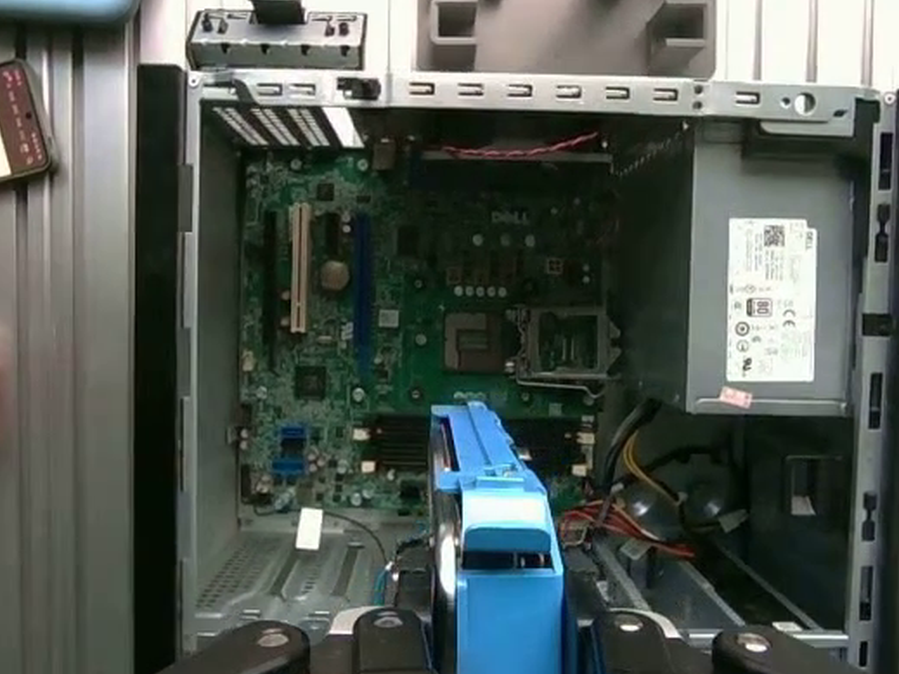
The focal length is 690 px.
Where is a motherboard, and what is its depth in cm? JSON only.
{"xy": [414, 285], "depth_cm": 46.3}
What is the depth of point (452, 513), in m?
0.156
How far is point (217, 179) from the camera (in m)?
0.413
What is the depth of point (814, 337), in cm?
32.5
